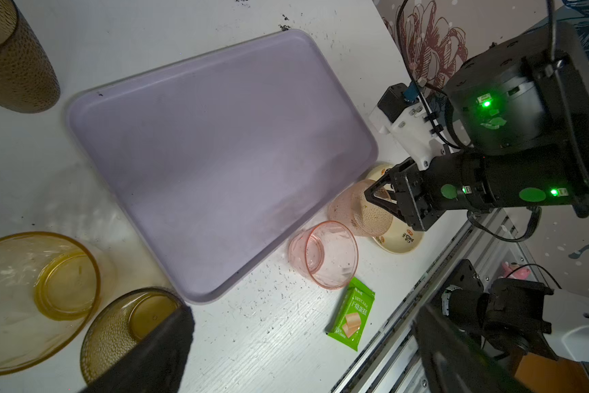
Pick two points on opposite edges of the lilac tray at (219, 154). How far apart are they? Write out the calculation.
Actual size ≈ 38.7 cm
Edge pixels: (124, 212), (332, 70)
Size in pixels = √((332 - 124)² + (212 - 70)²) = 252 px
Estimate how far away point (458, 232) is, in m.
0.504
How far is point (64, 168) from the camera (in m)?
0.249
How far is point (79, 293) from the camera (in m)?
0.231
